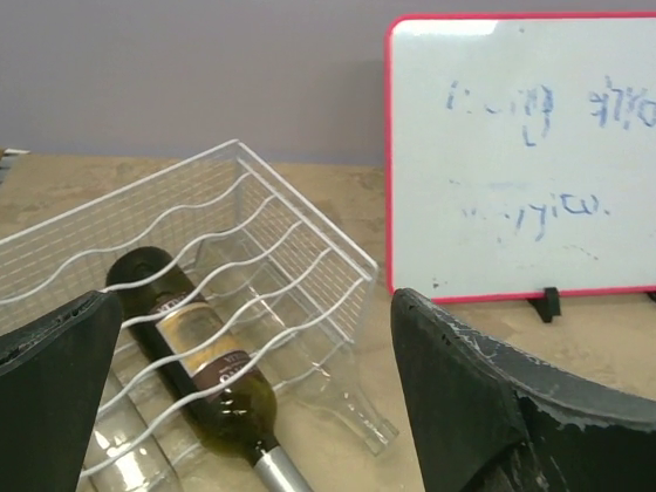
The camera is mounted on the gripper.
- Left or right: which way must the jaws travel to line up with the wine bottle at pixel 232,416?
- Left!
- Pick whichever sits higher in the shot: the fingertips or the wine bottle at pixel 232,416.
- The fingertips
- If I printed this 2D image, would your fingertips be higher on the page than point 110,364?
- Yes
